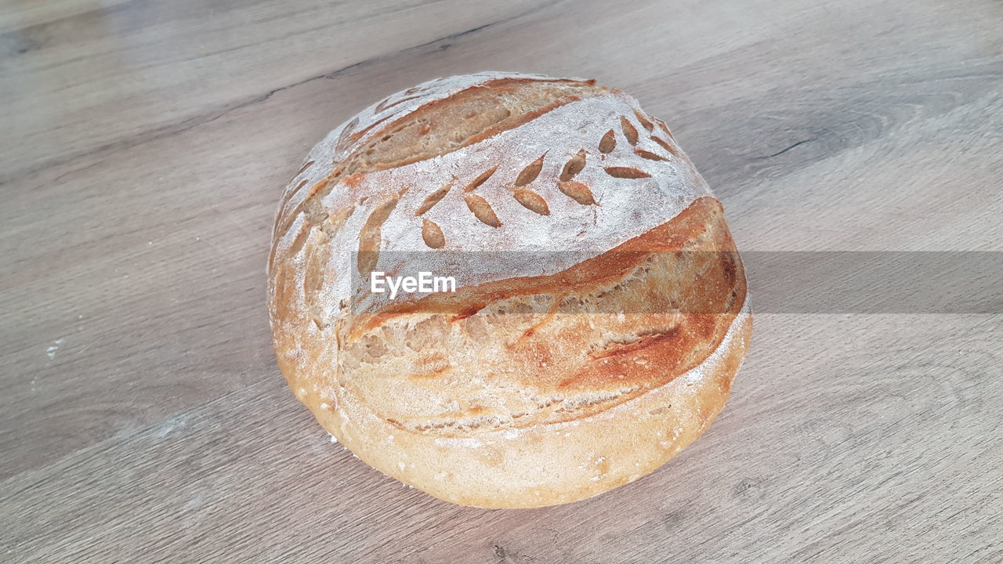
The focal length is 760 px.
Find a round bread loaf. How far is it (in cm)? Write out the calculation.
Pixel: (529, 301)
Edges: (276, 241), (749, 338)
Size in the image = √((749 - 276)² + (338 - 241)²) = 483 px
Actual size ≈ 22.0 cm
Distance = focal length · actual size / size in the image = 760 · 22.0 / 483 = 34.6 cm
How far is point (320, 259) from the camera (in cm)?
36.7
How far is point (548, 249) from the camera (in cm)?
33.9
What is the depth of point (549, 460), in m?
0.33
